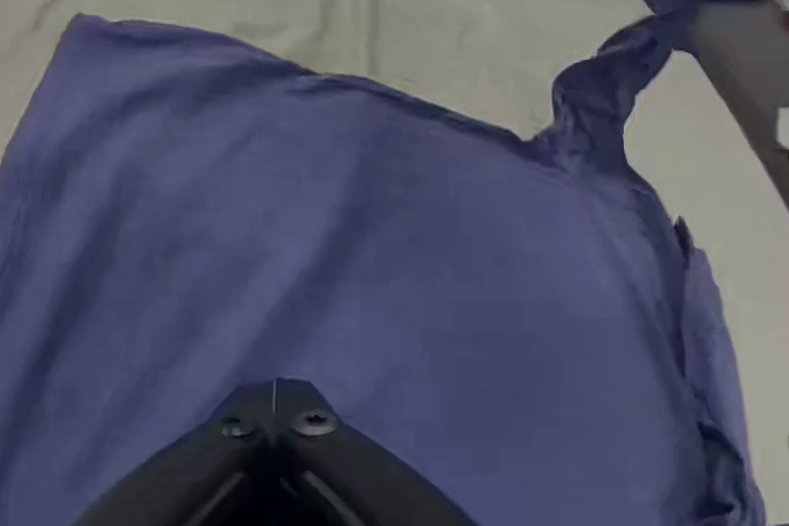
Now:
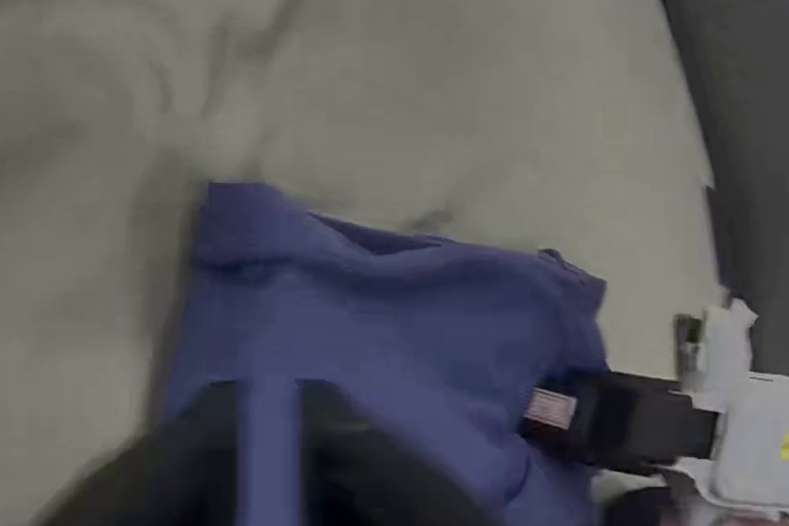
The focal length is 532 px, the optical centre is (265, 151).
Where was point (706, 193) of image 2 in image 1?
out of view
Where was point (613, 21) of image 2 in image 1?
[677, 157]
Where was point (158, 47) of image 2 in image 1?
[212, 342]
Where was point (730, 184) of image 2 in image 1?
out of view
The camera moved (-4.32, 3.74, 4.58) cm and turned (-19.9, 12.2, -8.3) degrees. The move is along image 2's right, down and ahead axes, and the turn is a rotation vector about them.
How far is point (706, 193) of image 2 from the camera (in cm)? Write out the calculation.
Same point in image 1: out of view, so can't triangulate
Depth ≈ 68.9 cm
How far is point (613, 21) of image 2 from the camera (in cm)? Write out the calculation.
Same point in image 1: (677, 157)
Lens distortion: too large to triangulate
Depth ≈ 59.3 cm
